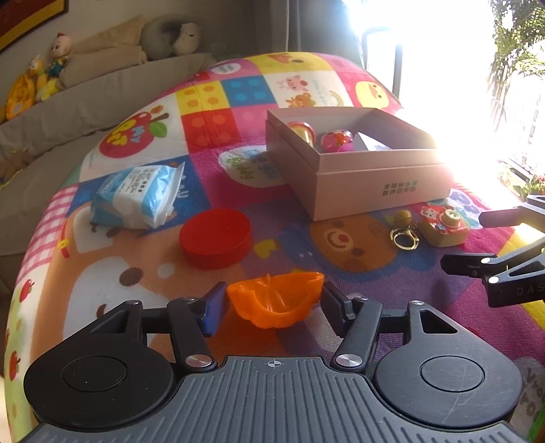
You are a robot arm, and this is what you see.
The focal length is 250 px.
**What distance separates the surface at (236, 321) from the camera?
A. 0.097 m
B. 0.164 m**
B. 0.164 m

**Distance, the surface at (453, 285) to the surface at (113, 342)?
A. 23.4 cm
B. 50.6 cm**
A. 23.4 cm

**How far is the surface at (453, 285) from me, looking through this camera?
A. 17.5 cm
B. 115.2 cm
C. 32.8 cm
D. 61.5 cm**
A. 17.5 cm

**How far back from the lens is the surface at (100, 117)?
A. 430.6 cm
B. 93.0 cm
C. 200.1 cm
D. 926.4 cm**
B. 93.0 cm

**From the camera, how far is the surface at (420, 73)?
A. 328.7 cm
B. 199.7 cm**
B. 199.7 cm

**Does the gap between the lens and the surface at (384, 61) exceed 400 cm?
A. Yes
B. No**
B. No

